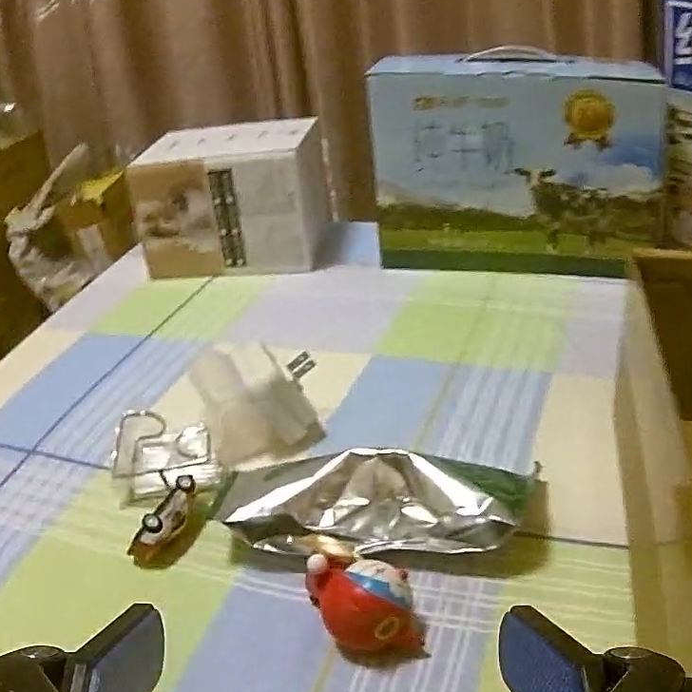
Input: Suppose the black toy car at pixel (163, 517) gets nudged to the right in the picture; would it end up more centred?
Output: yes
Input: If a banner gradually covered the image from the bottom up, which of the black toy car at pixel (163, 517) or the white plug adapter at pixel (266, 398) would be hidden first?
Output: the black toy car
Input: From which side should air be blown at the black toy car at pixel (163, 517) to move it away from the photo's middle, left or right?
Output: right
Input: If you rotated the image a full 360 degrees, which side of the white plug adapter at pixel (266, 398) would the crumpled silver foil pouch at pixel (382, 504) be on, left or right?
Output: right
